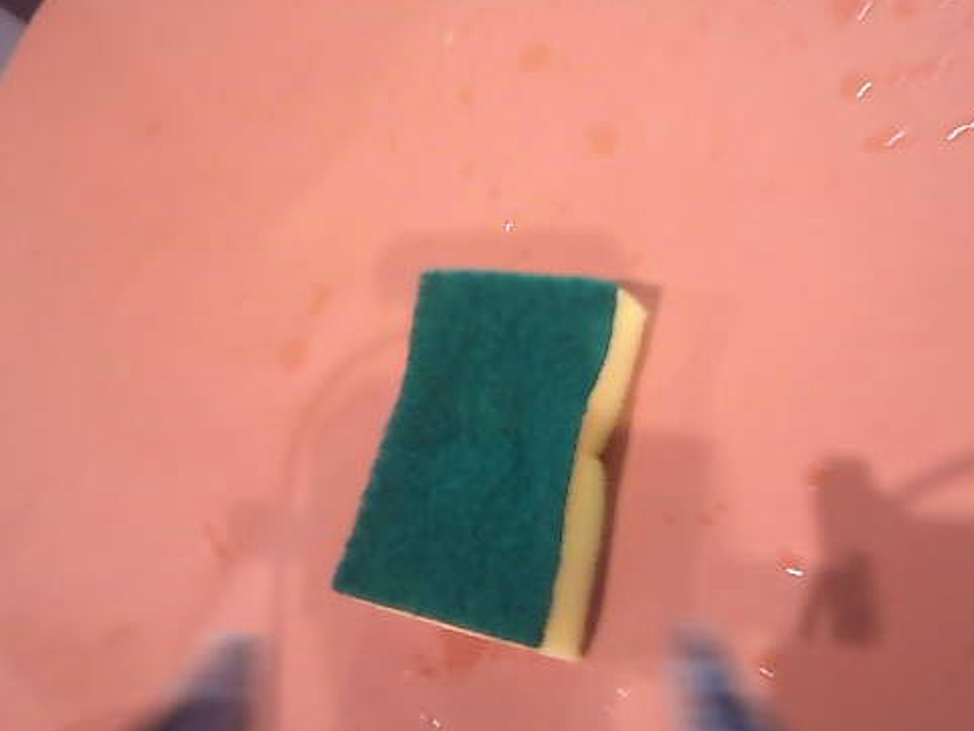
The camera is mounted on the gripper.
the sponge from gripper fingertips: 164 mm
